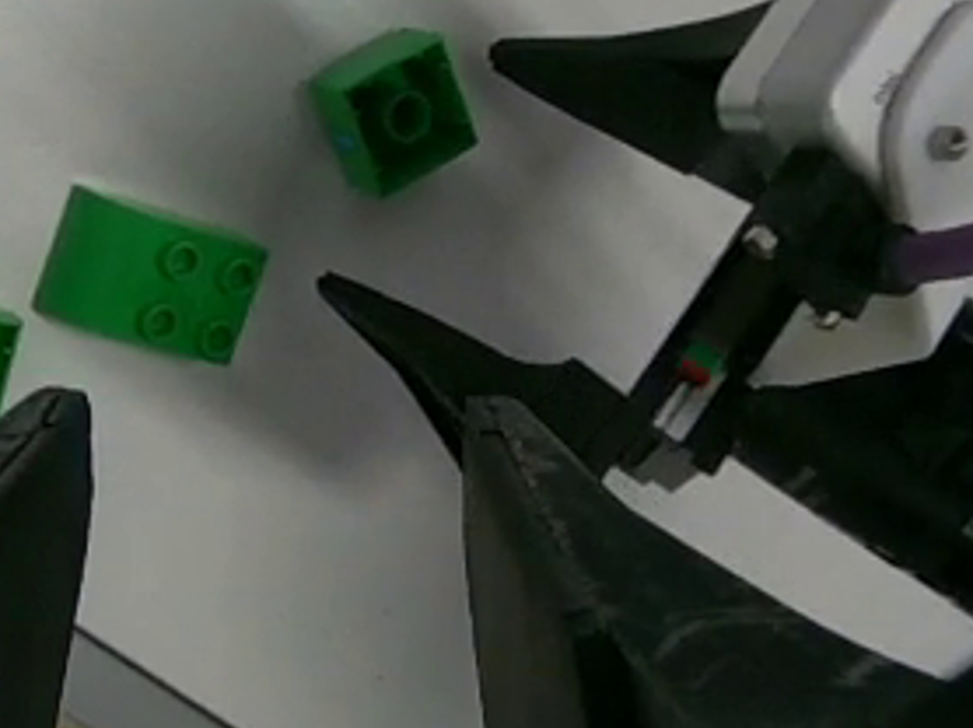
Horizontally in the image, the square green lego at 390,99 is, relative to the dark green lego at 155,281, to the right.
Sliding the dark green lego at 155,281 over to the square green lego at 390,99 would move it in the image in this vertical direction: up.
